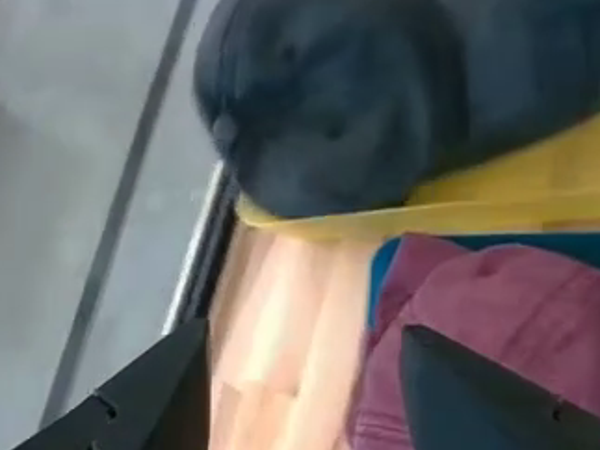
If motion from the crown located at <404, 54>'s position to the maroon hat located at <587, 331>'s position continued one more equal step, would it end up to the right or left of the maroon hat located at <587, 331>? right
Would the crown located at <404, 54> have to move rightward in the picture to reach its centre? no
Would panning the wrist camera slightly right bring the maroon hat located at <587, 331> nearer the image centre? yes
Which is safer from a crop that removes the top part of the photo, the maroon hat located at <587, 331> or the crown located at <404, 54>? the maroon hat
